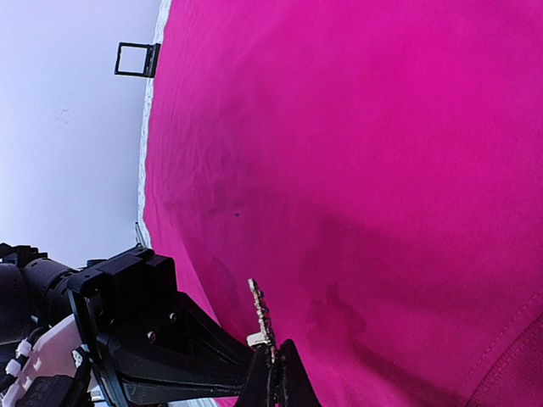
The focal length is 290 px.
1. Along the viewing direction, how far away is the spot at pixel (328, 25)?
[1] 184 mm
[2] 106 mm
[2] 106 mm
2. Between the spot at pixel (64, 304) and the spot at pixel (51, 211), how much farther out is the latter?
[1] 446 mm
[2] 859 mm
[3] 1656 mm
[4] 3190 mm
[1] 446 mm
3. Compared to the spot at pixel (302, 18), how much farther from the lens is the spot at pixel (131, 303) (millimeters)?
20 mm
